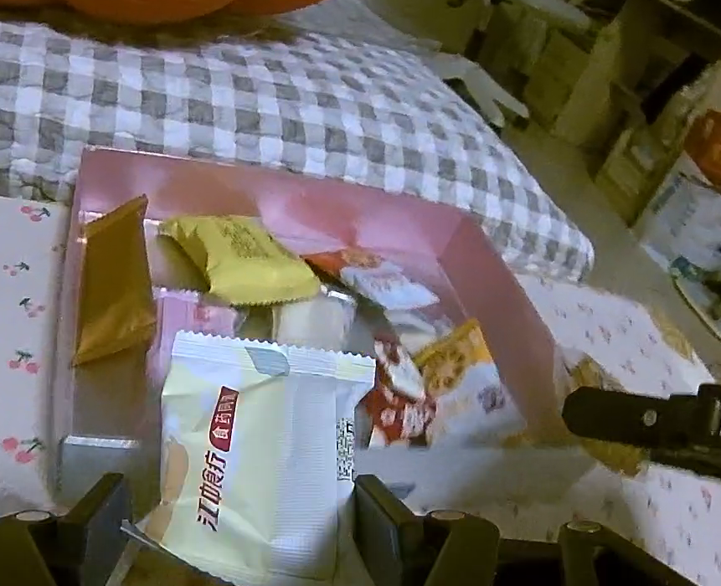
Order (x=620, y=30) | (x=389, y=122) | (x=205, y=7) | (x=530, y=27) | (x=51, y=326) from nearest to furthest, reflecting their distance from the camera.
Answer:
(x=51, y=326), (x=205, y=7), (x=389, y=122), (x=620, y=30), (x=530, y=27)

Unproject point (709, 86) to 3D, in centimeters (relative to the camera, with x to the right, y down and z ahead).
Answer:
(106.7, -61.9, 157.9)

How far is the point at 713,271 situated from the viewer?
164.2 centimetres

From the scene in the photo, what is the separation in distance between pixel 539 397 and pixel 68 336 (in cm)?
24.8

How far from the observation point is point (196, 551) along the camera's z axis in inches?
5.08

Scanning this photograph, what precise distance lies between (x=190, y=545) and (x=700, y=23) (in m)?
2.11

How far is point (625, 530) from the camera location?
31.6 cm

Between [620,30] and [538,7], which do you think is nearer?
[538,7]

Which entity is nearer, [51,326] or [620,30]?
[51,326]

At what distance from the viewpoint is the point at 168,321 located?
0.26 meters

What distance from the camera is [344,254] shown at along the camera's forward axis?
15.00 inches

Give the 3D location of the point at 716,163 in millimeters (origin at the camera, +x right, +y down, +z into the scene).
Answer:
(1017, -373, 1524)

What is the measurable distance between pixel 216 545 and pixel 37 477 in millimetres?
118

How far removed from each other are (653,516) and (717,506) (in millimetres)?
88

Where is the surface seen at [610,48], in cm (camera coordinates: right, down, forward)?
(97.5, -91.7, 209.2)

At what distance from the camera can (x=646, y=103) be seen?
6.037ft

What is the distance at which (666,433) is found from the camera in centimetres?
17.6

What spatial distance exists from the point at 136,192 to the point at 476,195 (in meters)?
0.25

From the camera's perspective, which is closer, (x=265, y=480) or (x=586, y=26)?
(x=265, y=480)

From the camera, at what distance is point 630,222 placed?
6.124 feet

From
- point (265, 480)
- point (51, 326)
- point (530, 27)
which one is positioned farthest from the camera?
point (530, 27)

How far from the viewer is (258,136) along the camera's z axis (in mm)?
383

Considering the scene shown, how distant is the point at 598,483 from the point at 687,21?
6.928 feet
